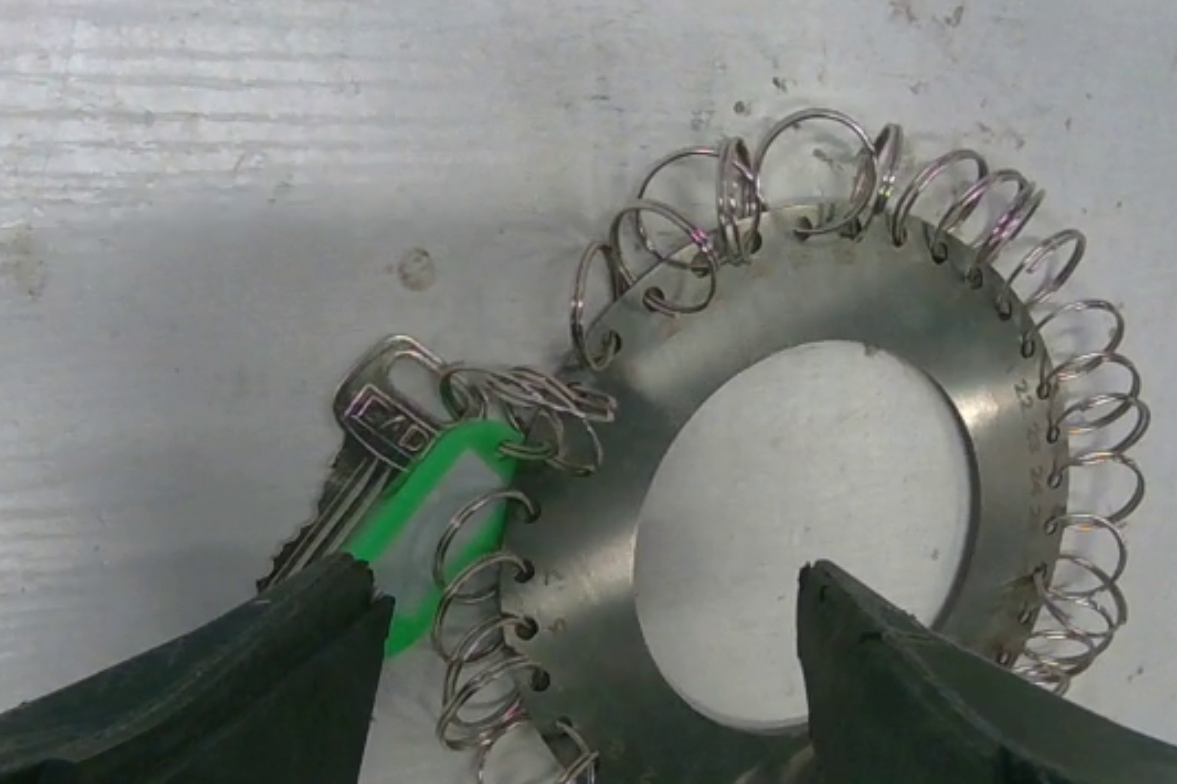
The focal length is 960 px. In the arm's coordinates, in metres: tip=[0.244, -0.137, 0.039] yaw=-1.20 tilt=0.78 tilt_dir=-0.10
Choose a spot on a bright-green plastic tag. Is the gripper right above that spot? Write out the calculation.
Bright-green plastic tag: pixel (436, 517)
Spot straight below the gripper: (519, 524)
Offset right in the picture ≈ -0.016 m
Offset up in the picture ≈ 0.003 m
Picture right, in the arm's axes = (cos(yaw), sin(yaw)) = (cos(-1.20), sin(-1.20)) = (0.362, -0.932)
Picture up, in the arm's axes = (-sin(yaw), cos(yaw)) = (0.932, 0.362)
Move = offset right × picture right + offset up × picture up = -0.016 × (0.362, -0.932) + 0.003 × (0.932, 0.362) = (-0.003, 0.016) m
Goal = tip + move = (0.244, -0.137) + (-0.003, 0.016) = (0.241, -0.121) m
Length of the move = √((-0.003)² + 0.016²) = 0.016 m
Lined up (within 0.02 m)? 0.016 < 0.02, so yes
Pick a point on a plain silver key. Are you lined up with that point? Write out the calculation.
Plain silver key: pixel (369, 422)
Spot straight below the gripper: (519, 524)
Offset right in the picture ≈ -0.026 m
Offset up in the picture ≈ 0.021 m
Picture right, in the arm's axes = (cos(yaw), sin(yaw)) = (cos(-1.20), sin(-1.20)) = (0.362, -0.932)
Picture up, in the arm's axes = (-sin(yaw), cos(yaw)) = (0.932, 0.362)
Move = offset right × picture right + offset up × picture up = -0.026 × (0.362, -0.932) + 0.021 × (0.932, 0.362) = (0.010, 0.032) m
Goal = tip + move = (0.244, -0.137) + (0.010, 0.032) = (0.254, -0.105) m
Length of the move = √(0.010² + 0.032²) = 0.034 m
Lined up (within 0.02 m)? 0.034 ≥ 0.02, so no
